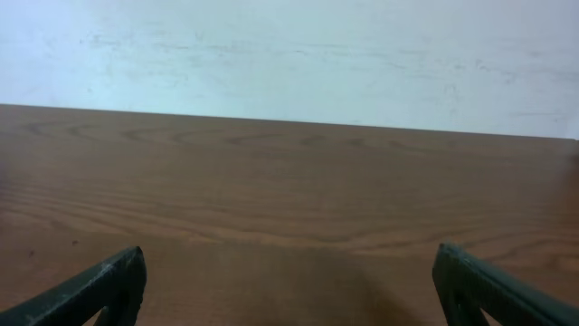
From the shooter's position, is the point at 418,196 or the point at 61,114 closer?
the point at 418,196

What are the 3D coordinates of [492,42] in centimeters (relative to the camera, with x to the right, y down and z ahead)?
(35.5, -20.6, 50.1)

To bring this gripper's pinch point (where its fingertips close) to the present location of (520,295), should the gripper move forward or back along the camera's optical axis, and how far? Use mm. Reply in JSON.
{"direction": "back", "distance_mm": 32}

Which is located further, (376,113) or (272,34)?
(376,113)

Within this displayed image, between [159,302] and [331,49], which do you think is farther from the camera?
[331,49]

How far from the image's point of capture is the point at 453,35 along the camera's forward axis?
1.641 feet

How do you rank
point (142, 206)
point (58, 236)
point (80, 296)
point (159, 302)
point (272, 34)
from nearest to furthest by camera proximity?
point (80, 296), point (159, 302), point (58, 236), point (142, 206), point (272, 34)

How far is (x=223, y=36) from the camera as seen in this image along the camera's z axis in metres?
0.529

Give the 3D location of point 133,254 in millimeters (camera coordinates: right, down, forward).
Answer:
(-47, 28, 89)

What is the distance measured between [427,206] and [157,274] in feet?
1.098

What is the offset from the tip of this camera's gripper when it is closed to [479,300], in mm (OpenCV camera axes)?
(49, 0, -21)

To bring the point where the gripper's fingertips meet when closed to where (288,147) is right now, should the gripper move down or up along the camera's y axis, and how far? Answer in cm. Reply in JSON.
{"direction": "up", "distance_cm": 6.0}

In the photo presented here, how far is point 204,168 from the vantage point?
17.60 inches

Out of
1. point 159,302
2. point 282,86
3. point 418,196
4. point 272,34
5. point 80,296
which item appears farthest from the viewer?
point 282,86

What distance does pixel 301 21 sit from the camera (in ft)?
1.655

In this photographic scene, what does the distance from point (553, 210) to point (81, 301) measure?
525mm

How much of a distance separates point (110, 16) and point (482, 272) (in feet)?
2.142

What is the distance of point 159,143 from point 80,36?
0.268 meters

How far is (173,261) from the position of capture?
11.71 inches

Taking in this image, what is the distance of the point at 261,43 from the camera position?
53.0 centimetres

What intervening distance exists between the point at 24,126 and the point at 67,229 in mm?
358

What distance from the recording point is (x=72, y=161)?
44.8cm

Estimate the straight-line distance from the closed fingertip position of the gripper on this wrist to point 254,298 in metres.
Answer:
0.196

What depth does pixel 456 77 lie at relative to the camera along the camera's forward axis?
535 millimetres

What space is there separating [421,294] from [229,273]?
0.185 meters

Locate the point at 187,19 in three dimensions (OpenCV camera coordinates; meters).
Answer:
(-0.176, -0.252, 0.518)

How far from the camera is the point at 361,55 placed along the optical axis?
1.728 feet
